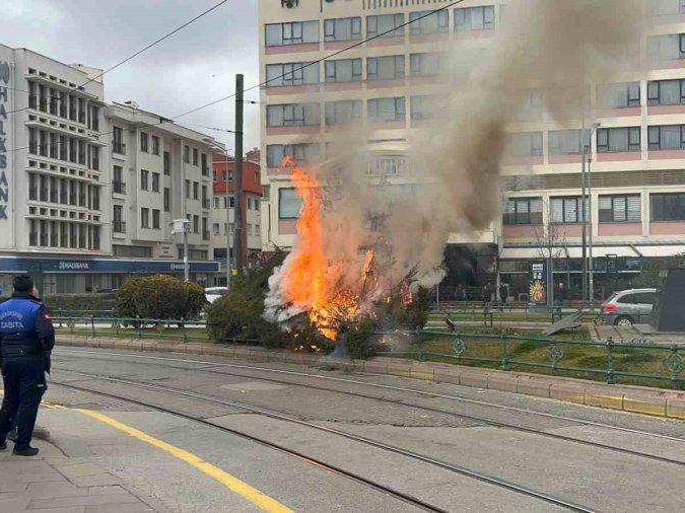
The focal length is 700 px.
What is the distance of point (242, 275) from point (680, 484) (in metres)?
15.1

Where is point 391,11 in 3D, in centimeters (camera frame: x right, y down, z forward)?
(106, -533, 1519)

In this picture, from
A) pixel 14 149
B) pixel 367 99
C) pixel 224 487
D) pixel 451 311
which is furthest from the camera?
pixel 14 149

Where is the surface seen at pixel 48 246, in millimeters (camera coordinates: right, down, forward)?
(-21237, -699, 51453)

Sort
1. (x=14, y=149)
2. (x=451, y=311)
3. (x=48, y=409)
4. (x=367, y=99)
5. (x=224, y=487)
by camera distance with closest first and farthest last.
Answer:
(x=224, y=487), (x=48, y=409), (x=367, y=99), (x=451, y=311), (x=14, y=149)

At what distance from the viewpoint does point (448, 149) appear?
15.3m

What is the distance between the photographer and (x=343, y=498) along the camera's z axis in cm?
594

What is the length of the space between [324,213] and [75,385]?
22.1 ft

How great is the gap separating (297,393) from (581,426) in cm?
483

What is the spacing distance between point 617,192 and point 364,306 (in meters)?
33.0

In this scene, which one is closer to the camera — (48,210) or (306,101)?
(306,101)

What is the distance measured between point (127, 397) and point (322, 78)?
8746 mm

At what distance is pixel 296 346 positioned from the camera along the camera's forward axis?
16.9 meters

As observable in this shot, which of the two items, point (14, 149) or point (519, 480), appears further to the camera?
point (14, 149)

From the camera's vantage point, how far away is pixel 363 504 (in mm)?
5763

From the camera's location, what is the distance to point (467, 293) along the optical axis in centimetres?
4062

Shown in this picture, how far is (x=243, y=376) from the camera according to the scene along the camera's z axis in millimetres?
14205

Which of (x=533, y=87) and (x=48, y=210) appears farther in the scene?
(x=48, y=210)

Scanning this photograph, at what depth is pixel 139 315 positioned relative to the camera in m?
24.1

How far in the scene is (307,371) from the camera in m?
15.0

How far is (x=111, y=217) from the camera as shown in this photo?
58.6 meters

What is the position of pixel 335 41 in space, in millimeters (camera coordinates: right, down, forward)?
(-164, -5121, 16644)

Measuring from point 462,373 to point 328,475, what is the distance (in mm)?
6636
